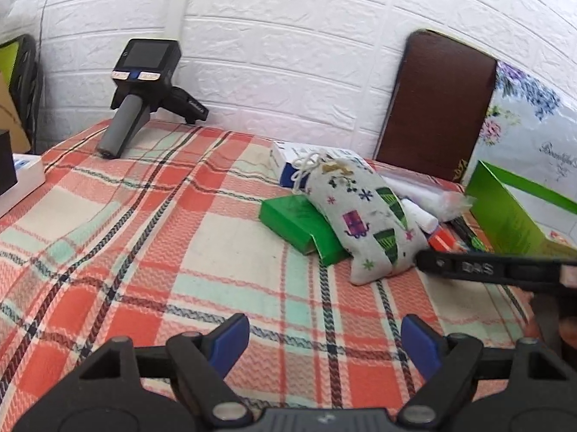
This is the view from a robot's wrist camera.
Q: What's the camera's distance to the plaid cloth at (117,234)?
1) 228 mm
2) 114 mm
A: 1)
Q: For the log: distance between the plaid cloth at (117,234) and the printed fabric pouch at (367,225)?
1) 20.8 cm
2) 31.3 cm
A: 1)
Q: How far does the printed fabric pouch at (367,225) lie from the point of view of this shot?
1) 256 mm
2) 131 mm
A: 1)
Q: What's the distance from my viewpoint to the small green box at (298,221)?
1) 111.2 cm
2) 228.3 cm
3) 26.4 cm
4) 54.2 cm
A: 3)
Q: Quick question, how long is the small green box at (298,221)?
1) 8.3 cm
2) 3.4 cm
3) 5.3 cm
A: 1)
